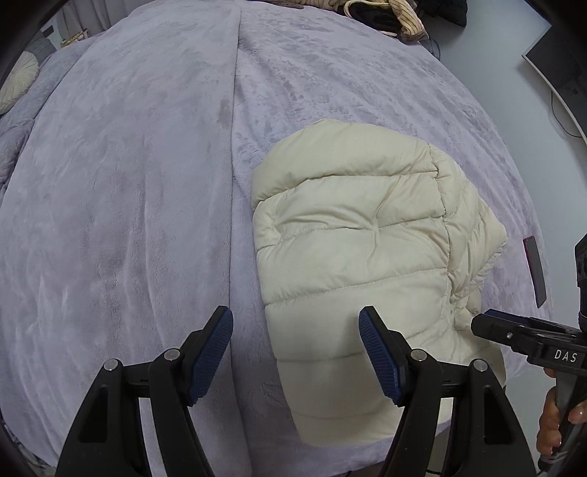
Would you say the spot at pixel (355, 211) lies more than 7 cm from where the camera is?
yes
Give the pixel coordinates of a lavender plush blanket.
(128, 183)
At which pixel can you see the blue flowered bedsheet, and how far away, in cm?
I can't see the blue flowered bedsheet here.
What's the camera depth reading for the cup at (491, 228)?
I don't see any cup in this image.
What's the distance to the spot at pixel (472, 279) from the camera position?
around 16.3 cm
